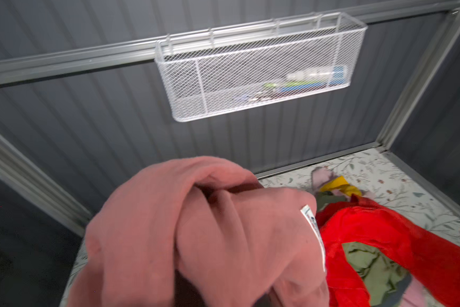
Which direction and how far sideways to align the fingertips with the cloth at column 242, row 250?
=> 0.5cm right.
vertical distance from gripper axis to the cloth at column 242, row 250 (end-effector frame)?
=> 1.6cm up.
What distance separates the cloth at column 242, row 250 from the camera?
1: 4.5cm
2: 7.7cm
=> 2: 7.7cm
